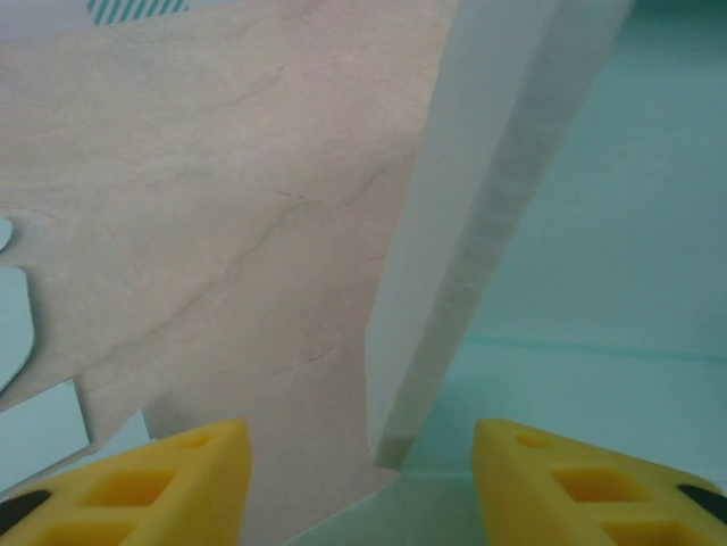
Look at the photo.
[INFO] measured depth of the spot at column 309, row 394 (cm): 21.9
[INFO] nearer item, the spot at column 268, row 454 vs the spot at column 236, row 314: spot at column 268, row 454
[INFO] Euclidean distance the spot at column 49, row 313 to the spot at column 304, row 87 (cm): 23.5
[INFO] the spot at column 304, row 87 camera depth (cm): 34.7
